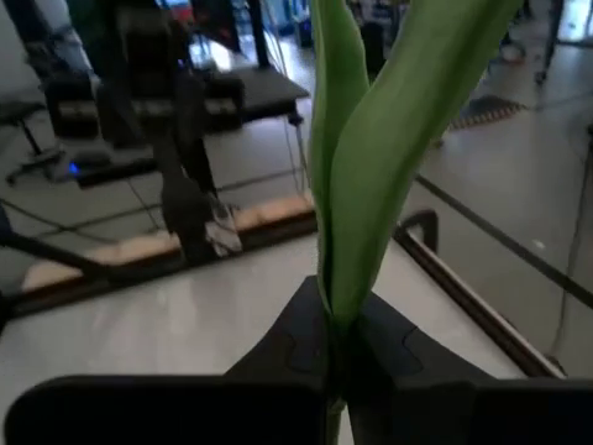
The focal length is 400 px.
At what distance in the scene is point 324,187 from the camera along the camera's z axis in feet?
0.285

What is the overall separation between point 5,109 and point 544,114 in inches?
180.85

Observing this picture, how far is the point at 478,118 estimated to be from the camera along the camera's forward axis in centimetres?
351.3

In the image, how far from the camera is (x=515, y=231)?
2.120 metres

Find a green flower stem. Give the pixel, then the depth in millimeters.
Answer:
(360, 161), 79 millimeters

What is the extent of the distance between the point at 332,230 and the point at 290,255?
69.0 cm

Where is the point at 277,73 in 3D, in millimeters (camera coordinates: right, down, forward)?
(-71, -553, 1496)

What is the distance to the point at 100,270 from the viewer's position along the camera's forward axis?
72.1 cm

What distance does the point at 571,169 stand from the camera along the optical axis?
101.15 inches

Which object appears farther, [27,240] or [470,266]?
[470,266]

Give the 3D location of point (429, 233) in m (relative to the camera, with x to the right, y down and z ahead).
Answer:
(0.254, 0.020, 0.770)

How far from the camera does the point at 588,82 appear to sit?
3.765 meters

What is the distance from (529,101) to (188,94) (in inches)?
160.53

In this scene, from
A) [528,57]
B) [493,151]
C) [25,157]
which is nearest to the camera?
[493,151]

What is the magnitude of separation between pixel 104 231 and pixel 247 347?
7.854 feet

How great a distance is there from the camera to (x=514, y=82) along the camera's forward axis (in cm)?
414.6

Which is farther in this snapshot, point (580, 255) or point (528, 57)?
point (528, 57)

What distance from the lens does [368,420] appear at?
0.073 metres
